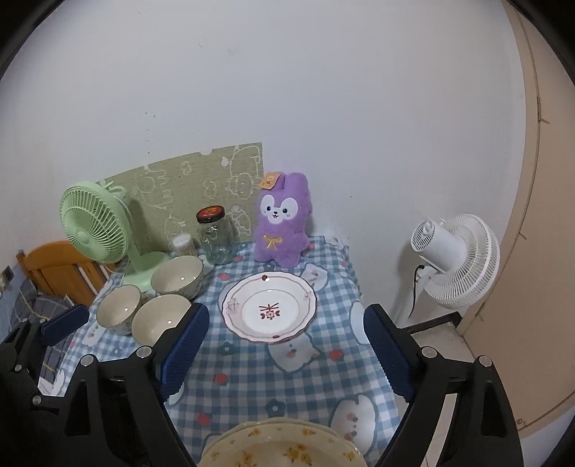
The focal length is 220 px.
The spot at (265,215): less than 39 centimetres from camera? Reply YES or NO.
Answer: NO
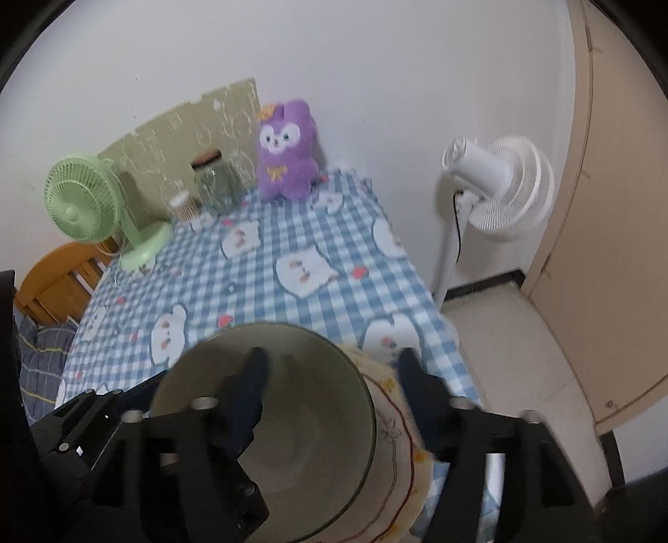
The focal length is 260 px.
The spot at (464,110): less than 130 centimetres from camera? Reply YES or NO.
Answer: YES
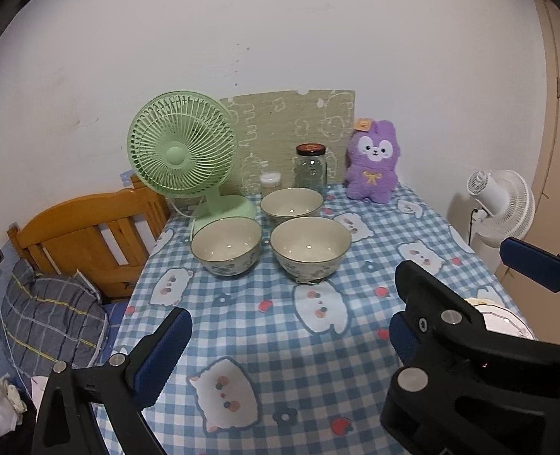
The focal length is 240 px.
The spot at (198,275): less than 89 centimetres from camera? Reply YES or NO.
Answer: YES
